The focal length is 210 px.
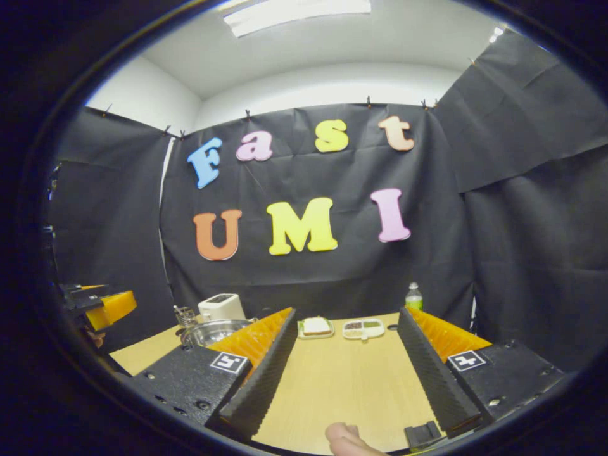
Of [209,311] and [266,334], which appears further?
[209,311]

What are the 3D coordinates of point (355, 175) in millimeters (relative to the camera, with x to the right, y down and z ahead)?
(275, -333, 1063)

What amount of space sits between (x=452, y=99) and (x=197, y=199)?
1748 mm

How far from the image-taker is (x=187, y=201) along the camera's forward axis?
3.614 ft

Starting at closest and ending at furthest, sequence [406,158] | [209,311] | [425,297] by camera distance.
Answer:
1. [209,311]
2. [425,297]
3. [406,158]

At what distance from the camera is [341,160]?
109.6cm

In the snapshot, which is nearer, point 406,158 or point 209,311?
point 209,311

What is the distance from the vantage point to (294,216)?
1093 millimetres

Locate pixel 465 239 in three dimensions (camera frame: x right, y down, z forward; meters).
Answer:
(0.839, 0.063, 0.828)

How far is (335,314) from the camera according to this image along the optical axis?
98.4 cm

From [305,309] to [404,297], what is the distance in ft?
1.752

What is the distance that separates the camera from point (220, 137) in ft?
3.996

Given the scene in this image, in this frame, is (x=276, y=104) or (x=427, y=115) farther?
(x=276, y=104)

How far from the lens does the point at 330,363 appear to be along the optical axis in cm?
49.0

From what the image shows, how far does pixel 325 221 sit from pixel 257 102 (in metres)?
1.423

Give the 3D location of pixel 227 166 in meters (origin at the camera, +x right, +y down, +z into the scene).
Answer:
(-0.495, -0.425, 1.165)

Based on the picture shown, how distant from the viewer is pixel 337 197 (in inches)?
42.21

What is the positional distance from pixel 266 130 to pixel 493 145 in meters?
1.331

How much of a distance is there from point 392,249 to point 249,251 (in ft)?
2.462

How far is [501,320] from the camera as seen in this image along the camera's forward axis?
0.501 m

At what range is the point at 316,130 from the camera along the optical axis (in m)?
1.168

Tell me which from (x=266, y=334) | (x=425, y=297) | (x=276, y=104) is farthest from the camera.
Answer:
(x=276, y=104)

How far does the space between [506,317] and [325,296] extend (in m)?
0.930
